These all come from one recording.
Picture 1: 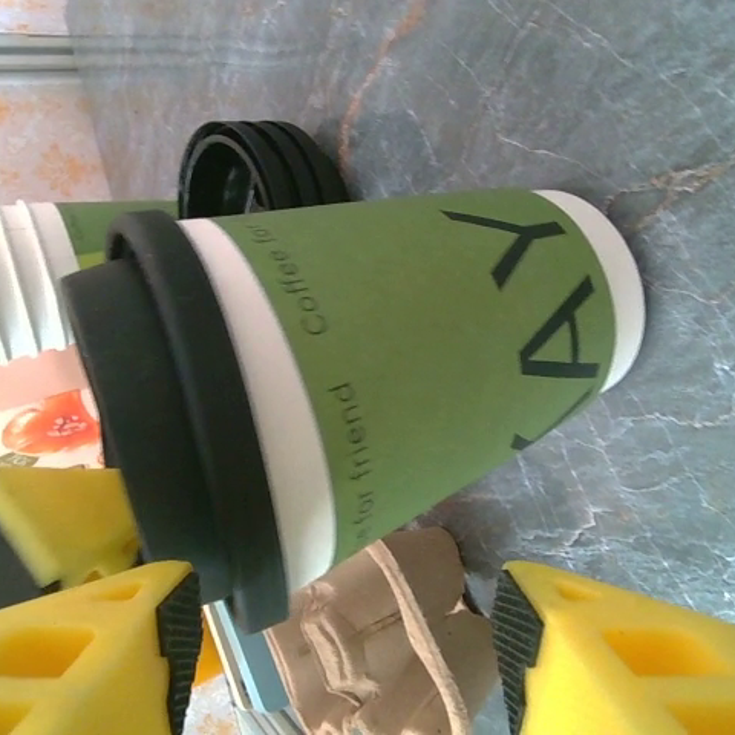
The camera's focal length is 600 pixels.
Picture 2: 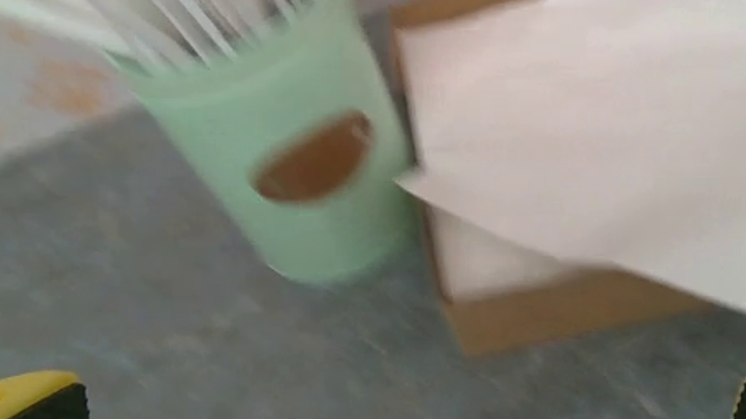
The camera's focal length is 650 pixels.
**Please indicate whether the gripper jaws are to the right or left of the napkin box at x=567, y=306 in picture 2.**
Left

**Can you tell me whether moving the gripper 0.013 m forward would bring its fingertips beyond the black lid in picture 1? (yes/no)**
No

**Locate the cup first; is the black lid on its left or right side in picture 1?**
Left

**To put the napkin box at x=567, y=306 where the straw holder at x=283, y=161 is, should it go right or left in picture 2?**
Left

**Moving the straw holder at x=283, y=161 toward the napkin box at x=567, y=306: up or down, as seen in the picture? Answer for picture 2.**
Down

